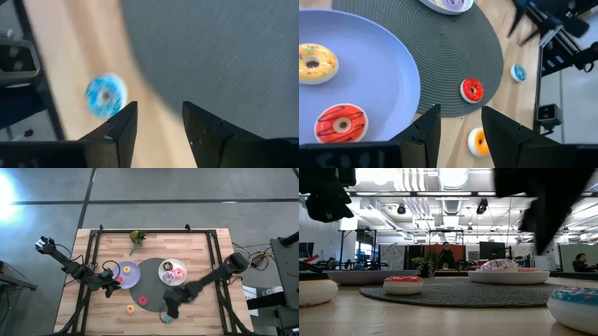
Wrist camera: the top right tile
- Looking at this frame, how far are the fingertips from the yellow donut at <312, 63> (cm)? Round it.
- 20cm.
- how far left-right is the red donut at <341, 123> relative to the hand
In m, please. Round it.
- Left 0.14m.
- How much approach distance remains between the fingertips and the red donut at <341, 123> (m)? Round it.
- 0.06m.
